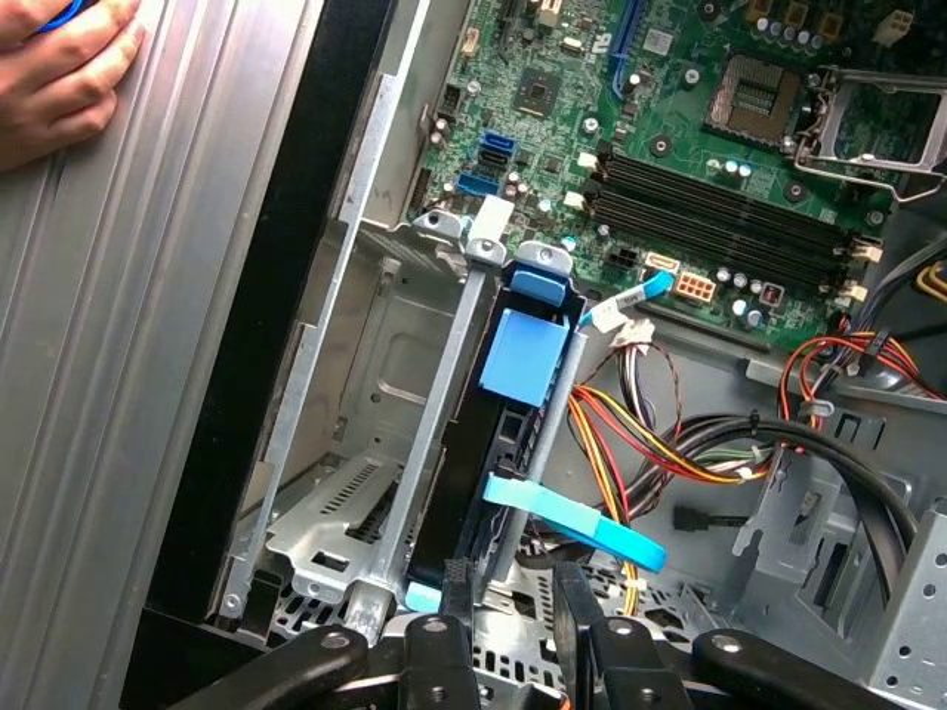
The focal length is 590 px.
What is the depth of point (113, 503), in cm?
36.3
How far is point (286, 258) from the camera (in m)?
0.167
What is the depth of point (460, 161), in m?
0.316
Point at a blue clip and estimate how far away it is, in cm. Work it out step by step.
Location: (573, 518)
Edges: (489, 482), (665, 559)
Size in pixels = sqrt((665 - 489)**2 + (559 - 482)**2) = 192 px
Real size ~ 6.1 cm
Depth = focal length * real size / size in pixels = 590 * 6.1 / 192 = 18.7 cm
